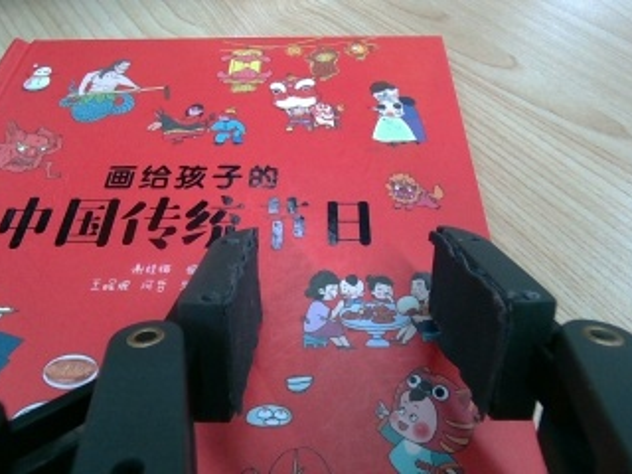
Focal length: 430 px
The depth at the point at column 467, row 180 is 0.132 m.
The camera is separated from the point at column 536, row 166 by 0.149 m.
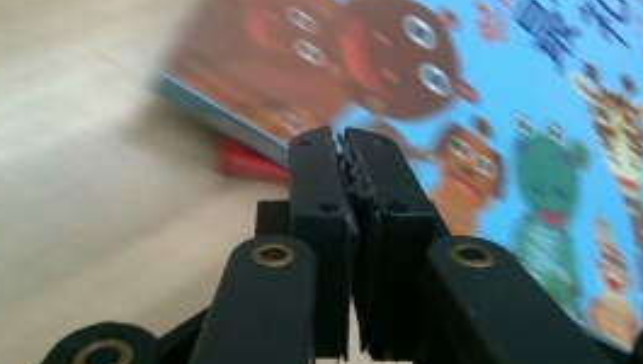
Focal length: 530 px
The depth at the point at column 345, row 98 is 0.149 m.
The camera is separated from the point at column 539, row 212 by 0.179 m.
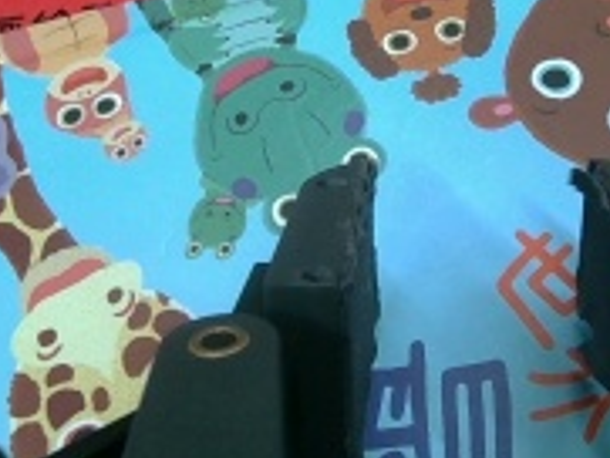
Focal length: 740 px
The depth at the point at column 274, row 1 is 0.146 m.
The camera is separated from the point at column 25, row 116 by 0.146 m.
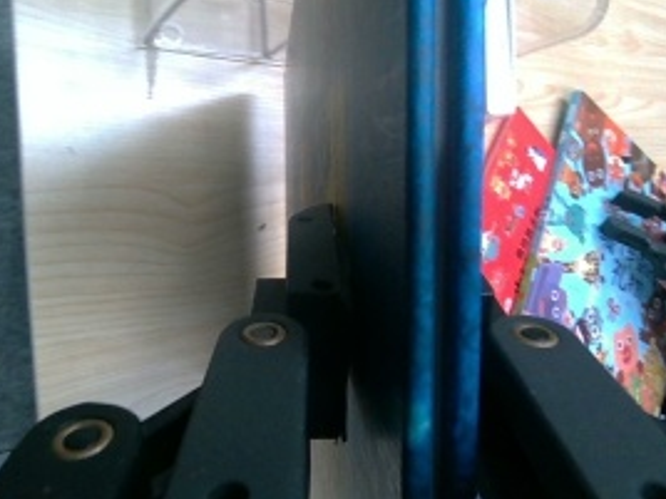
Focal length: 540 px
The depth at the point at column 16, row 157 is 0.827 m.
The camera is separated from the point at column 244, row 331 by 0.076 m.
